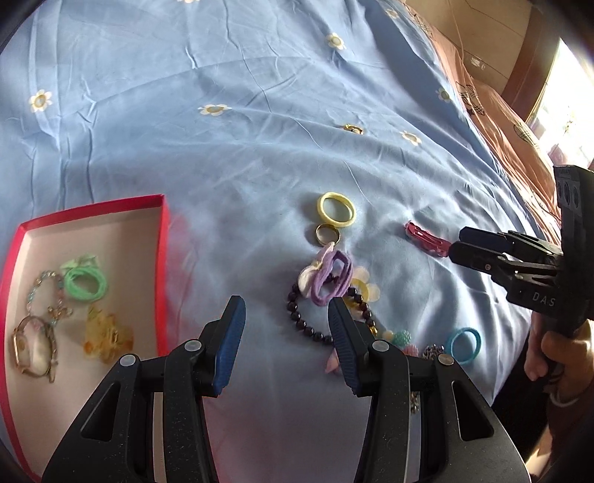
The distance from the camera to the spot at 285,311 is 0.16 m.
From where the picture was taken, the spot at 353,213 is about 0.21 m away.
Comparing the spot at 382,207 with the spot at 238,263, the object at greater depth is the spot at 382,207.
